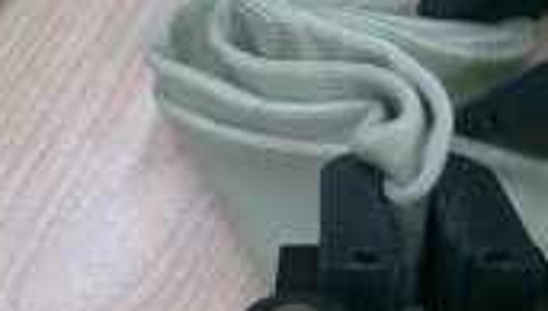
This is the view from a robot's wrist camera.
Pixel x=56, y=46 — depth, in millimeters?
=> approx. 154 mm
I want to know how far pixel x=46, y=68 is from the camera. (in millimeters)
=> approx. 152 mm
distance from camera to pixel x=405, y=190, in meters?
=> approx. 0.084 m
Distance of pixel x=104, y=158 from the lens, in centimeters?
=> approx. 14.9 cm
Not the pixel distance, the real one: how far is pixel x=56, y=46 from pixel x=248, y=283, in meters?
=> approx. 0.065 m
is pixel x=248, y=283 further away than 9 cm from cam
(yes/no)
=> yes
